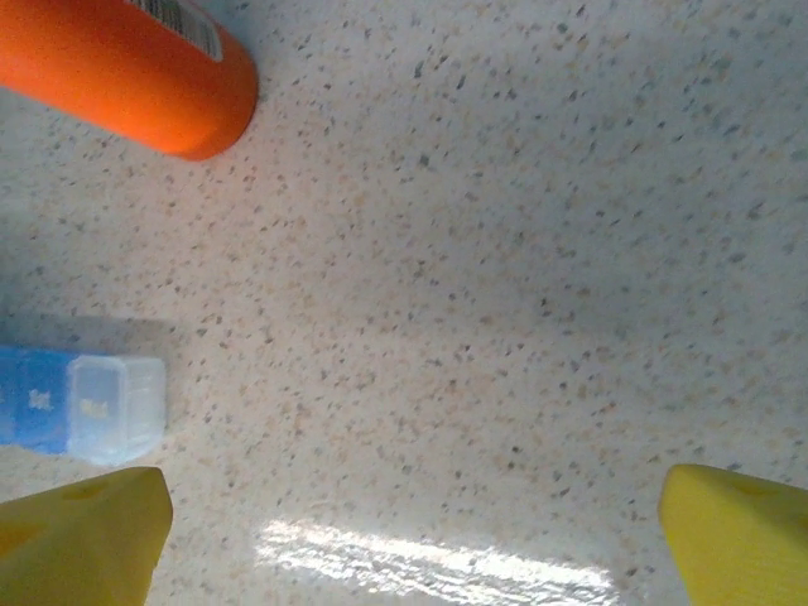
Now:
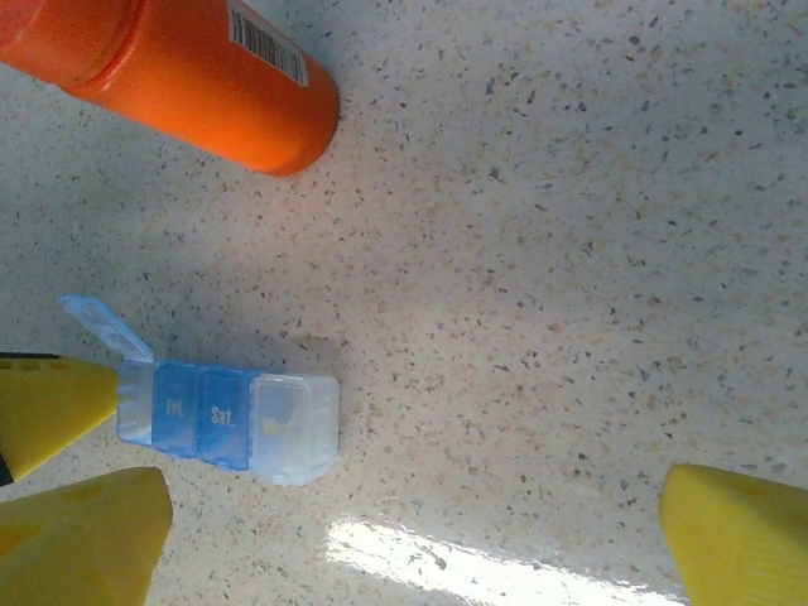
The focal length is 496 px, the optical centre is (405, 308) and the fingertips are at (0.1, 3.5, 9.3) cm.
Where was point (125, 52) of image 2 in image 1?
out of view
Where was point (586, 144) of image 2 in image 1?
[516, 132]
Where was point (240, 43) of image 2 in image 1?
[139, 6]
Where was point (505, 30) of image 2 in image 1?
[434, 12]
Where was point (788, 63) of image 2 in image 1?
[705, 58]
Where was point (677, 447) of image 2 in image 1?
[607, 436]
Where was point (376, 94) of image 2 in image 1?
[299, 73]
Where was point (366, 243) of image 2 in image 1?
[290, 233]
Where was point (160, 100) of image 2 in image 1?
[40, 65]
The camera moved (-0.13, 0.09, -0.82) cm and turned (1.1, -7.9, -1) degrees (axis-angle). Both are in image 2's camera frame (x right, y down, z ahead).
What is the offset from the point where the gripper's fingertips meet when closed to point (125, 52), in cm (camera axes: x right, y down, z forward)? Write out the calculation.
In image 1: out of view, so can't triangulate
Depth by eye ≈ 12.9 cm
Right of the camera ≈ -7.4 cm
Down from the camera ≈ -6.8 cm
From the fingertips = (right, down, depth) - fingertips = (-7.4, -6.8, 12.9) - (0.1, 3.5, 9.3) = (-7.5, -10.3, 3.6) cm
Between the fingers? no
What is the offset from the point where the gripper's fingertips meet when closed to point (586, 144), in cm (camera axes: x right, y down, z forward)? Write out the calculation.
In image 1: (516, 132)
Lens distortion: small
Corrected for the turn = (516, 132) rotated by (-1.1, 7.9, 1) degrees = (593, 138)
Disparity in x = 593 - 586 = 7 px, too small to triangulate
Depth by eye ≈ 16.1 cm
Right of the camera = (x - centre x) × depth / focal length = (586 - 405) × 16.1 / 496 = 5.9 cm
Down from the camera = (y - centre y) × depth / focal length = (144 - 308) × 16.1 / 496 = -5.3 cm
From the fingertips = (right, down, depth) - fingertips = (5.9, -5.3, 16.1) - (0.1, 3.5, 9.3) = (5.8, -8.8, 6.8) cm
Between the fingers? no
